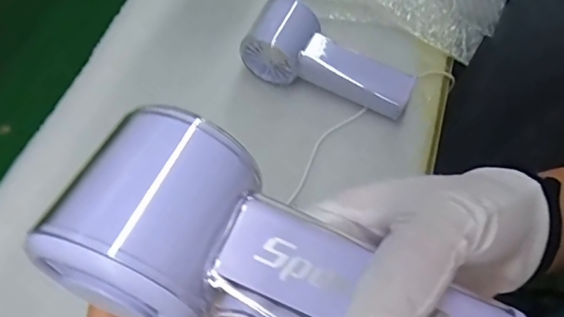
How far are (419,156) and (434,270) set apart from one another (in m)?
0.285

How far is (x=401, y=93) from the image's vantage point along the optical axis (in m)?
0.390

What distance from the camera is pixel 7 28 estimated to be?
1.503 feet

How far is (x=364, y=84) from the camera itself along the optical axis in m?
0.401

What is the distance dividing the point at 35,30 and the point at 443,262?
0.471 m

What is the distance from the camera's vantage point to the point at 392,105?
0.396m

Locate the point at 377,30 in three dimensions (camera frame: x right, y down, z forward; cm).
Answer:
(9.5, -12.8, 45.4)

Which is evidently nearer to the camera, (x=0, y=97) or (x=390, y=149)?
(x=390, y=149)

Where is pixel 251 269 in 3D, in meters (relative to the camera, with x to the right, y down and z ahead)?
(-0.009, 0.034, 0.138)

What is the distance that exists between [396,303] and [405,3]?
0.382 m

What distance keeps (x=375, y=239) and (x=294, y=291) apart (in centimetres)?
4.1

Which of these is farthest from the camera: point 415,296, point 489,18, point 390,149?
point 489,18

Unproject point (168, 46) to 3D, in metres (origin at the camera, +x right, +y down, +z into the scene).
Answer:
(-0.110, -0.109, 0.450)

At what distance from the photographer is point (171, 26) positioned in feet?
1.510

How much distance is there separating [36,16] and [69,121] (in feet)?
0.451

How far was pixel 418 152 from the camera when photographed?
15.76 inches

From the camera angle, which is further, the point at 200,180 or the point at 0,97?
the point at 0,97

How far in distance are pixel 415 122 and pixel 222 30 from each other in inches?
8.12

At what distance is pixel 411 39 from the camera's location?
448 millimetres

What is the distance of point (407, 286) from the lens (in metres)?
0.127

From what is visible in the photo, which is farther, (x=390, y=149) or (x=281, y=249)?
(x=390, y=149)

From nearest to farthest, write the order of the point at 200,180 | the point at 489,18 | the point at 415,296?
1. the point at 415,296
2. the point at 200,180
3. the point at 489,18

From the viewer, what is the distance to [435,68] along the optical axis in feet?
1.433
